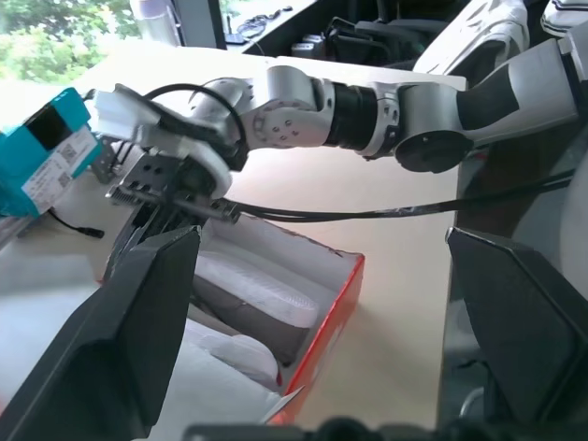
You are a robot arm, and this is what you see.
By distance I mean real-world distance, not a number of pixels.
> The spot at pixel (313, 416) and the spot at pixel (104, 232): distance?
32.5 cm
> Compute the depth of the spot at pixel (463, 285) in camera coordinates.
9.5 cm
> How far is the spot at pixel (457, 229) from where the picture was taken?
10.3 cm
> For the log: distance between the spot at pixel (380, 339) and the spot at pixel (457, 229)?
27.5 cm
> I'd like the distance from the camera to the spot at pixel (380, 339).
35.2 cm
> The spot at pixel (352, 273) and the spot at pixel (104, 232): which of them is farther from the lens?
the spot at pixel (104, 232)
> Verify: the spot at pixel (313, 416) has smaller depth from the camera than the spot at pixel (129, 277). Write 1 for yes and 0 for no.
0
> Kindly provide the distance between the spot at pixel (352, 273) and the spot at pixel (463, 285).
22.1 cm
